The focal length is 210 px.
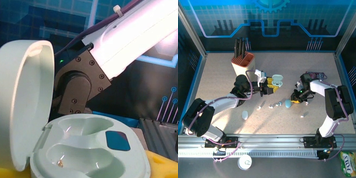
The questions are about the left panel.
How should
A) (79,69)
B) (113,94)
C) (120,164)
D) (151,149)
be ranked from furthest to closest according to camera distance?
(113,94)
(151,149)
(79,69)
(120,164)

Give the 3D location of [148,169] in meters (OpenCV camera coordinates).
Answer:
(0.019, 0.026, 0.067)

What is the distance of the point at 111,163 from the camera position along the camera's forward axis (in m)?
0.069

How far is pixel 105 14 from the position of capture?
0.613m

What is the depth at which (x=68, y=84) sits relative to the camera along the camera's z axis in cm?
24.2

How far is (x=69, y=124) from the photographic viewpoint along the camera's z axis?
3.52 inches

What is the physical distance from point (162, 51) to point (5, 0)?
0.498m

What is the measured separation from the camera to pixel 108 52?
256mm

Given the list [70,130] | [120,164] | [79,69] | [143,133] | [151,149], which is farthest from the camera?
[143,133]

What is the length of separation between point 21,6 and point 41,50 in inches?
23.88

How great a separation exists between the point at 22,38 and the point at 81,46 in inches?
17.44

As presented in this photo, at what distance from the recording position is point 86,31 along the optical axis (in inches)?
11.53

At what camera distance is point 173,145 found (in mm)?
607

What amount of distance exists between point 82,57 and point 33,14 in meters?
0.450

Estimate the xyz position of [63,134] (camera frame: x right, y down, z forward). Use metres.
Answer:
(-0.010, 0.017, 0.079)

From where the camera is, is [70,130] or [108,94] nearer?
[70,130]

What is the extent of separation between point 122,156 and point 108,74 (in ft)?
0.654

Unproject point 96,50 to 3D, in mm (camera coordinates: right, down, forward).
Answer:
(8, -46, 253)

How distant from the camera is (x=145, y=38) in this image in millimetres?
260

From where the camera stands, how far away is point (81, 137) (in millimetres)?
78

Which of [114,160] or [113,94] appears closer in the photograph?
[114,160]

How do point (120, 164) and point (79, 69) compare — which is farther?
point (79, 69)

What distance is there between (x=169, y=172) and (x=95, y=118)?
0.037 m
